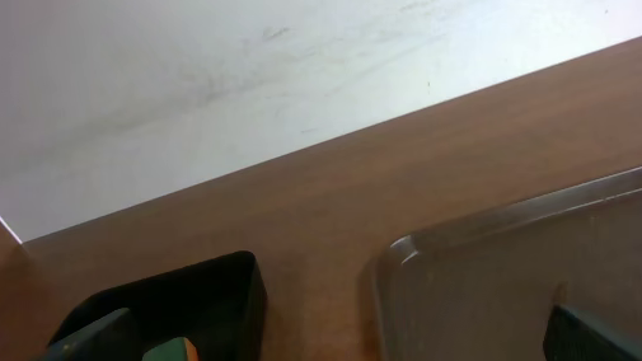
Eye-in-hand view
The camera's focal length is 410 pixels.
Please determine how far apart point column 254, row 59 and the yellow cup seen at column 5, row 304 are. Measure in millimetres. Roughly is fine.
not in this picture
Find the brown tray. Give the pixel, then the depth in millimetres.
column 573, row 273, 281 millimeters
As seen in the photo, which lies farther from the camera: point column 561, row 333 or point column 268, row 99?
point column 268, row 99
